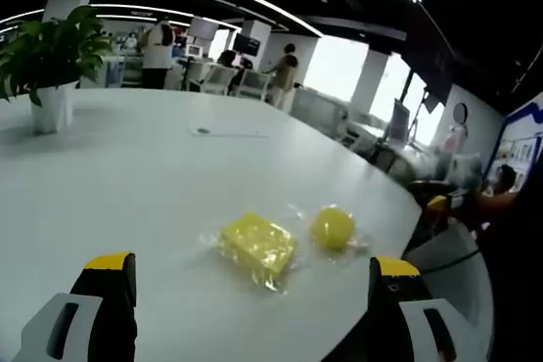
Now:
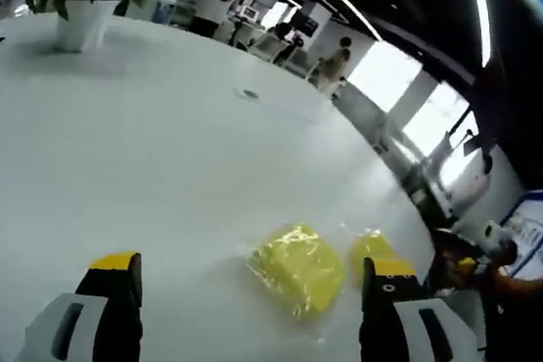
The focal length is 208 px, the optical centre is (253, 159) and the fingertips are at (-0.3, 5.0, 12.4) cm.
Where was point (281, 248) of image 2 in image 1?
[235, 232]
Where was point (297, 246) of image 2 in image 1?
[249, 228]
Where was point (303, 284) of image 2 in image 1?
[258, 254]
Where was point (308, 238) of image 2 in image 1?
[258, 220]
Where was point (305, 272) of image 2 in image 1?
[259, 246]
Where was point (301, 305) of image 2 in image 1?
[256, 270]
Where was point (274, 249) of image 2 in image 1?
[230, 235]
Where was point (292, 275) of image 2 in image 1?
[247, 250]
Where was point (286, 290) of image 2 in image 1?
[245, 261]
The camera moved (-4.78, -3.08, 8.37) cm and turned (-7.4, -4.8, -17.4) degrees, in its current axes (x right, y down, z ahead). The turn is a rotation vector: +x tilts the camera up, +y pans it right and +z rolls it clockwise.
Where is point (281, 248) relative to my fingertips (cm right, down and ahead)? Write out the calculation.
Same point in image 1: (235, 232)
Lens distortion: small
Without the rotation = (235, 232) rotated by (7.4, 4.8, 17.4) degrees = (236, 197)
Disparity in y = 197 - 248 = -51 px
Pixels from centre = 197 - 159 = 38 px
Depth = (focal length × move down - pixels from centre × move ahead) / disparity = (208 × (-3.08) - 38 × 8.37) / (-51) = (-640.64 - 318.06) / (-51) = -958.7 / (-51) = 18.8 cm
Right of the camera ≈ 2.7 cm
Down from the camera ≈ 8.5 cm
Offset = (right, down, depth) - fingertips = (2.7, 8.5, 18.8) - (-0.3, 5.0, 12.4) = (3.0, 3.5, 6.4) cm
Would closing now pinch that exact spot? no
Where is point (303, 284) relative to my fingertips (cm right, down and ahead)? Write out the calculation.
Same point in image 1: (258, 254)
Lens distortion: too large to triangulate
Estimated depth ≈ 15.9 cm
Right of the camera ≈ 4.6 cm
Down from the camera ≈ 11.2 cm
Offset = (right, down, depth) - fingertips = (4.6, 11.2, 15.9) - (-0.3, 5.0, 12.4) = (4.9, 6.2, 3.5) cm
Would closing now pinch that exact spot? no
